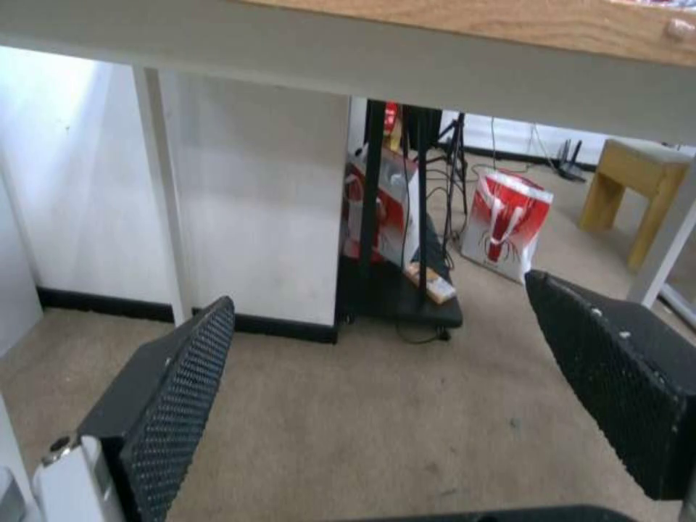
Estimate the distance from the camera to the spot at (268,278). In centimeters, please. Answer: ~102.7 centimeters
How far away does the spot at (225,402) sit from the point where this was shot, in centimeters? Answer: ~90.3 centimeters
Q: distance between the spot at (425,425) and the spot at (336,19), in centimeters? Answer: ~85.7 centimeters
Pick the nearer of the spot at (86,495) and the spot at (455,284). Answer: the spot at (86,495)
